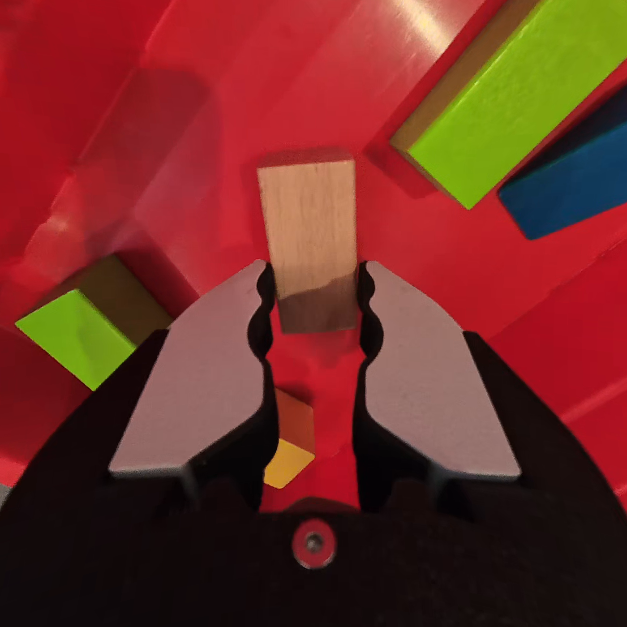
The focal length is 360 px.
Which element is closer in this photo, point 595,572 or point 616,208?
point 595,572

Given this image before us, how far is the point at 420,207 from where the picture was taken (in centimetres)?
14.3

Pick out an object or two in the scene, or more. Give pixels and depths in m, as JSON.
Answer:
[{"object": "red bin", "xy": [214, 49], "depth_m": 0.112}, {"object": "plain wooden block", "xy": [307, 217], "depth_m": 0.111}]

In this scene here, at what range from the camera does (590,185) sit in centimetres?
12.8

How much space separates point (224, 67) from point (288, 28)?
0.079 ft

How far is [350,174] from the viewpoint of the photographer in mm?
103

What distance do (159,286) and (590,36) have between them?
0.169 metres

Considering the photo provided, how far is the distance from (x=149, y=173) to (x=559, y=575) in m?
0.153

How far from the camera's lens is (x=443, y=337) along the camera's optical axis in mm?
91

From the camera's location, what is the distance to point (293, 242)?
4.56 inches

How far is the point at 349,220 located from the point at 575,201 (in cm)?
9.3

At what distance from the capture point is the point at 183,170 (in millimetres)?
132

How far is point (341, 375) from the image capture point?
191 mm

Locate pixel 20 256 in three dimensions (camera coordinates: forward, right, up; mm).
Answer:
(146, -118, 24)

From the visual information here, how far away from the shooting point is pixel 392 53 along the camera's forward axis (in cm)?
11.5

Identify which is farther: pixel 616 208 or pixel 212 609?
pixel 616 208

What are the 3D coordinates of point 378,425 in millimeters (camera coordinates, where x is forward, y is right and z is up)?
(71, 13, -21)
